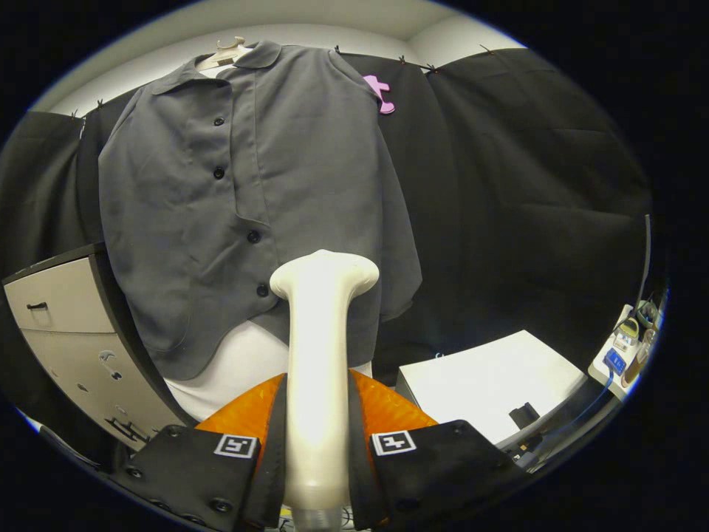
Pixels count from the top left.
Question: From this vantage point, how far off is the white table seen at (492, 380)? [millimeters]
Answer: It's about 593 mm away.

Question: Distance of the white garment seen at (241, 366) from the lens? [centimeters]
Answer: The white garment seen at (241, 366) sits about 29.5 cm away.

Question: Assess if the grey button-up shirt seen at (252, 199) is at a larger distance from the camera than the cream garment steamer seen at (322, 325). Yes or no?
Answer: Yes.

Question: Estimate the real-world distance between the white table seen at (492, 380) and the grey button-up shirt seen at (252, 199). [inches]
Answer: That's roughly 32.6 in.

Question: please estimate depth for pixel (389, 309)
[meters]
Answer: It's 0.369 m away.

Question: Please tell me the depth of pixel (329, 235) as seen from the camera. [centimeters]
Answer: It's 28.2 cm away.

